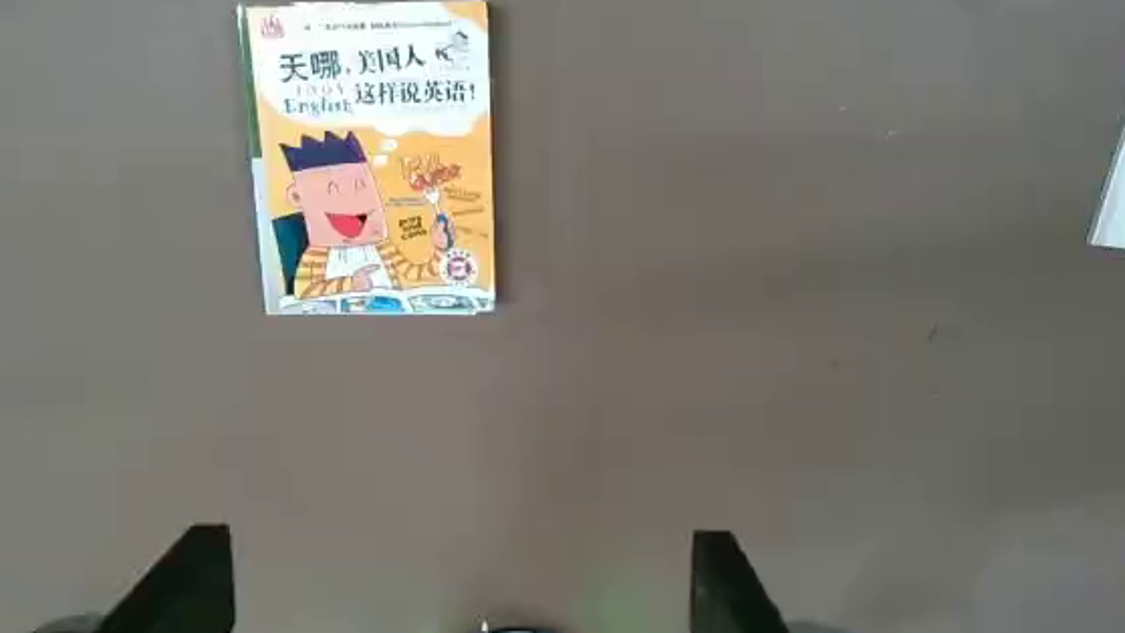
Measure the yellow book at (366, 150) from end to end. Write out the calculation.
Actual span ~ 22.8 cm
Edges: (363, 5), (371, 311)
Span in the image = sqrt((371 - 363)**2 + (311 - 5)**2) = 306 px
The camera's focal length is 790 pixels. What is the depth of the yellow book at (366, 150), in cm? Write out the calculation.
Depth = focal length * actual span / span in the image = 790 * 22.8 / 306 = 58.9 cm
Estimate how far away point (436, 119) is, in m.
0.57
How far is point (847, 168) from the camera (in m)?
0.61
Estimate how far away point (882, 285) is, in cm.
63.8
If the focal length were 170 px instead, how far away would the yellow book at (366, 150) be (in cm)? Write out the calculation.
Depth = focal length * actual span / span in the image = 170 * 22.8 / 306 = 12.7 cm
